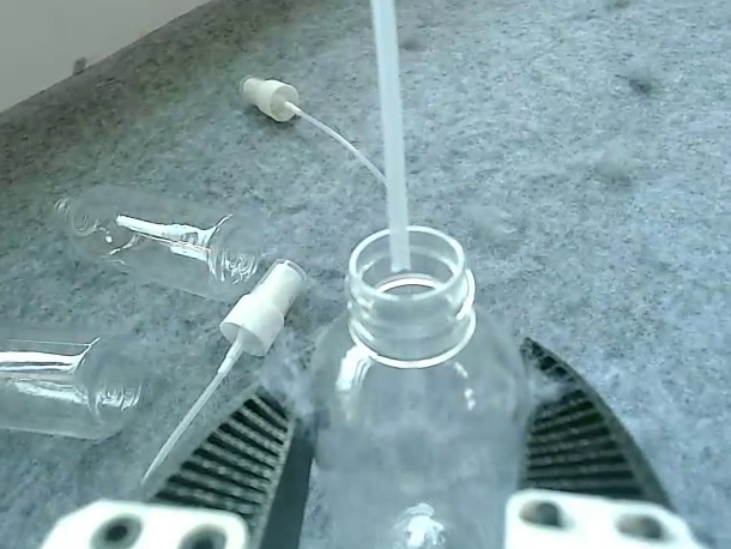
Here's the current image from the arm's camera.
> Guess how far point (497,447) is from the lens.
10.1 cm
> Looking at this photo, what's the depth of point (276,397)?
11.0 cm
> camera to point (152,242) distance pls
27.6 cm
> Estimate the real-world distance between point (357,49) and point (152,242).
20.8 cm
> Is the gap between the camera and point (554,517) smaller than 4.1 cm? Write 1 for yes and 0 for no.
0
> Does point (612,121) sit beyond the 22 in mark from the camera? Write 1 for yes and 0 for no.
0
